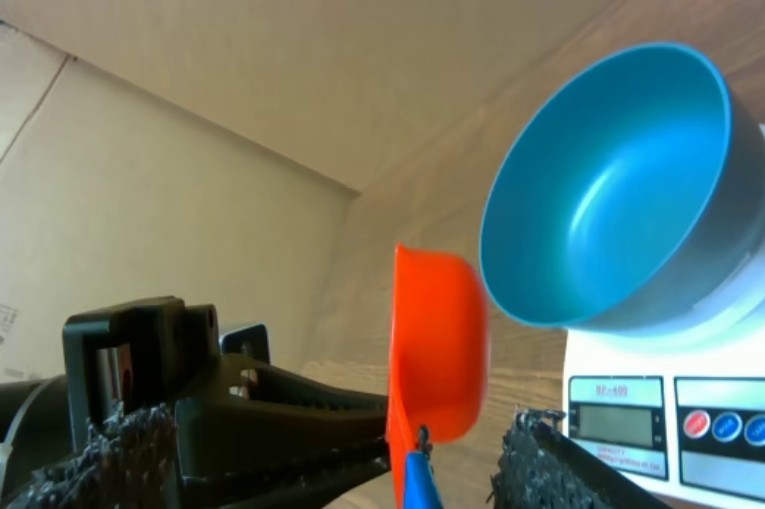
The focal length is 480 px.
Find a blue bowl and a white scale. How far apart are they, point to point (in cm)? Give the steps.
Blue bowl: pixel (626, 211), depth ≈ 31.2 cm
White scale: pixel (690, 389), depth ≈ 25.5 cm
Offset across the image ≈ 10.2 cm
Depth offset = 31.2 - 25.5 = 5.7 cm
Distance = sqrt(offset across the image^2 + depth offset^2) = sqrt(10.2^2 + 5.7^2) = 11.7 cm
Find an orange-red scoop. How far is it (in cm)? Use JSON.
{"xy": [439, 349], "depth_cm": 13.3}
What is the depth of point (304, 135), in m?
0.88
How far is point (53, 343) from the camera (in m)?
0.92
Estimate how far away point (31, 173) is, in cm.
95.3
